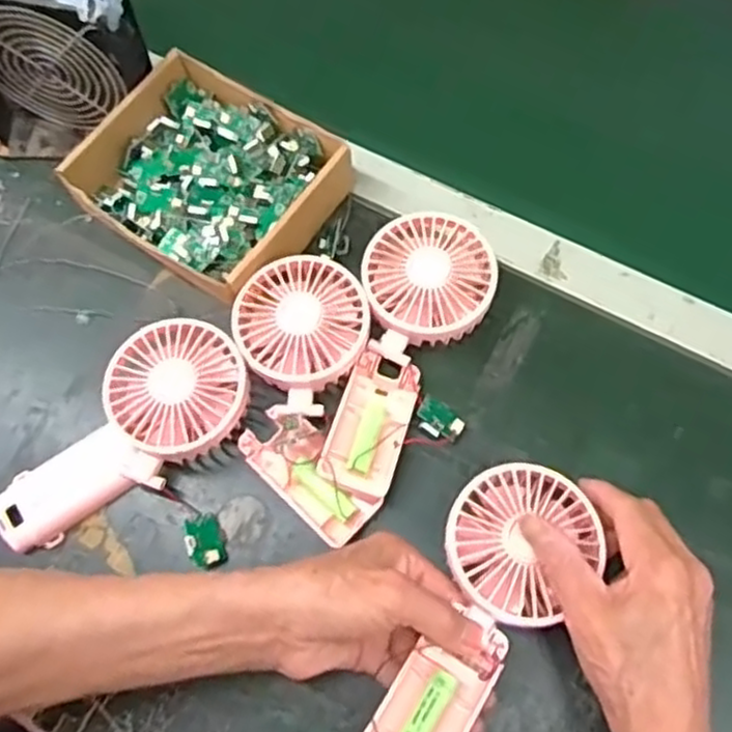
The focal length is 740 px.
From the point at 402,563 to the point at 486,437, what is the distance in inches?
4.37

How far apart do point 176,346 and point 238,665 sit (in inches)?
7.65

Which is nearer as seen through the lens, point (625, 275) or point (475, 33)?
point (625, 275)

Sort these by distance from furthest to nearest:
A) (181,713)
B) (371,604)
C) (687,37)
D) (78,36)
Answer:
(687,37), (78,36), (181,713), (371,604)

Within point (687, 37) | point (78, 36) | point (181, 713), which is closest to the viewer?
point (181, 713)

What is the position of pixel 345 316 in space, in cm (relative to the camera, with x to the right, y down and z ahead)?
(-1.3, -3.3, 49.2)

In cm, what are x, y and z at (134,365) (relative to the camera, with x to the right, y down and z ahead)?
(-14.9, -0.1, 47.8)

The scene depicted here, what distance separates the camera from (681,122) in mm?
747

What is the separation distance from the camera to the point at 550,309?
514 millimetres

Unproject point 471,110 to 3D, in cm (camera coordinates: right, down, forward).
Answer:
(11.5, -27.9, 79.5)

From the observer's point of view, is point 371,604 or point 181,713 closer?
point 371,604

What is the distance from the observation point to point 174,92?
1.811ft

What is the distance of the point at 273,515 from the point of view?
18.78 inches

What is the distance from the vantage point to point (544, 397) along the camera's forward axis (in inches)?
19.79

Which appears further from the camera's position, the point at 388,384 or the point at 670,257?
the point at 670,257

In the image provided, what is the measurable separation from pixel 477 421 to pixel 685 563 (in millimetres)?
153

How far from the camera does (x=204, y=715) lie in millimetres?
439

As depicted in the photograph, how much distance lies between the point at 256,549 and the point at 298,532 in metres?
0.027

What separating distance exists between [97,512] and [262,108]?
30.2 cm

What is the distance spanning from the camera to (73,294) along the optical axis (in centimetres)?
53.2

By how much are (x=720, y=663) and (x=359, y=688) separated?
0.686ft

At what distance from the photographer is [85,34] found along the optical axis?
0.483 meters

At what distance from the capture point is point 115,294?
20.94 inches
